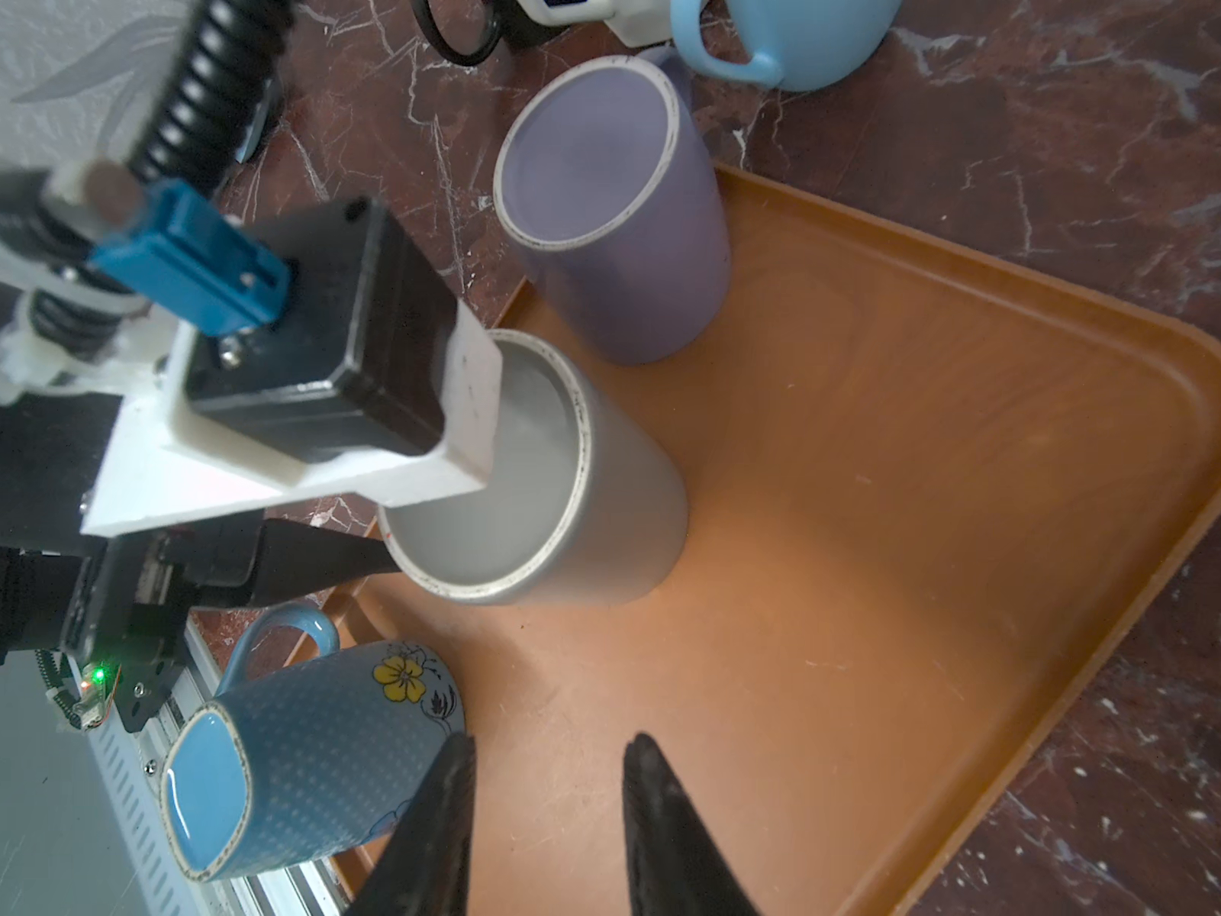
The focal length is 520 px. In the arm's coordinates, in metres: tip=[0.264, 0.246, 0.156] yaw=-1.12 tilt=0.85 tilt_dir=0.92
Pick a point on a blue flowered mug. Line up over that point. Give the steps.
Blue flowered mug: pixel (298, 765)
Spot straight below the gripper: (690, 672)
Error right in the image ≈ -0.127 m
Error up in the image ≈ -0.028 m
Image right, in the arm's axes = (cos(yaw), sin(yaw)) = (cos(-1.12), sin(-1.12)) = (0.436, -0.900)
Image up, in the arm's axes = (-sin(yaw), cos(yaw)) = (0.900, 0.436)
Move = error right * image right + error up * image up = -0.127 * (0.436, -0.900) + (-0.028) * (0.900, 0.436) = (-0.081, 0.102) m
Target = tip + move = (0.264, 0.246) + (-0.081, 0.102) = (0.183, 0.348) m
Distance to move = sqrt((-0.081)^2 + 0.102^2) = 0.130 m
Lined up already (within 0.02 m)? 0.130 >= 0.02, so no
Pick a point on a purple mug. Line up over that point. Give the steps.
Purple mug: pixel (609, 208)
Spot straight below the gripper: (690, 672)
Error right in the image ≈ 0.001 m
Error up in the image ≈ 0.152 m
Image right, in the arm's axes = (cos(yaw), sin(yaw)) = (cos(-1.12), sin(-1.12)) = (0.436, -0.900)
Image up, in the arm's axes = (-sin(yaw), cos(yaw)) = (0.900, 0.436)
Move = error right * image right + error up * image up = 0.001 * (0.436, -0.900) + 0.152 * (0.900, 0.436) = (0.137, 0.065) m
Target = tip + move = (0.264, 0.246) + (0.137, 0.065) = (0.401, 0.311) m
Distance to move = sqrt(0.137^2 + 0.065^2) = 0.152 m
Lined up already (within 0.02 m)? 0.152 >= 0.02, so no
